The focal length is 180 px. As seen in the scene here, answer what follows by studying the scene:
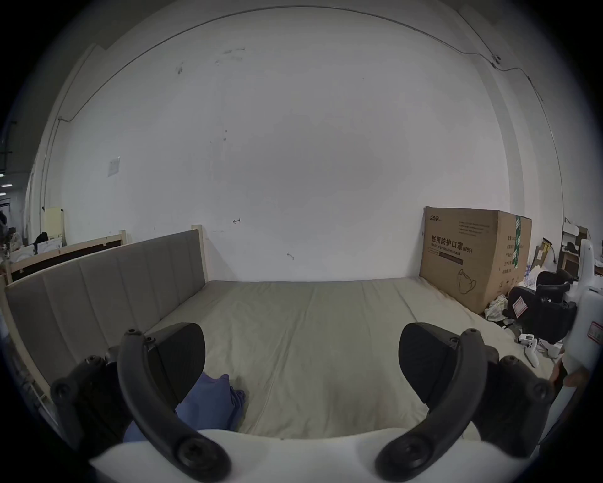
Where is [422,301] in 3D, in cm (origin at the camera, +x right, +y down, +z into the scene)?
(61.2, 30.0, 74.0)

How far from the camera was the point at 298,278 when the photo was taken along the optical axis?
3.640 feet

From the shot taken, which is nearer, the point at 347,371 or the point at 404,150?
the point at 347,371

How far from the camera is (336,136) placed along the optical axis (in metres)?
0.946

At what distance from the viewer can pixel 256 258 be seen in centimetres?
108.9

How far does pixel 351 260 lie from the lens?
3.563 ft

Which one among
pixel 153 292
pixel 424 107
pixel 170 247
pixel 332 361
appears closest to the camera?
pixel 332 361

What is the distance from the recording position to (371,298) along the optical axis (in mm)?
835

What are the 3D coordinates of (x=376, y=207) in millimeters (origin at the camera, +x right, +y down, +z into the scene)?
(461, -215, 1029)

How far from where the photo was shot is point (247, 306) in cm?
78.5

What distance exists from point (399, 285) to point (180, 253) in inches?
49.57

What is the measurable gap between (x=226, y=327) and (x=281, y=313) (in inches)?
9.47

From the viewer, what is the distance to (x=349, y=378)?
38.1 cm

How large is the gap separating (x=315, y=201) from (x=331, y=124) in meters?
0.498

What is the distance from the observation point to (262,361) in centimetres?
45.1

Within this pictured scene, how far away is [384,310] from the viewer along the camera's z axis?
0.716 meters

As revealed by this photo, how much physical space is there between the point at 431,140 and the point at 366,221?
0.808 metres

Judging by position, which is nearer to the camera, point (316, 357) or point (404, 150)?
point (316, 357)

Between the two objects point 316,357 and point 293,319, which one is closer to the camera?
point 316,357

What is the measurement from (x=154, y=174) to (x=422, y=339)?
5.214 ft

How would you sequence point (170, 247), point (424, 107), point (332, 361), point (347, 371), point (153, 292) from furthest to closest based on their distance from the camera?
point (424, 107), point (170, 247), point (153, 292), point (332, 361), point (347, 371)

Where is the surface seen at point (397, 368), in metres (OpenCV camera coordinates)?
(0.278, 0.365, 0.383)

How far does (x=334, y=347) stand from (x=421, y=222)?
1.008 meters
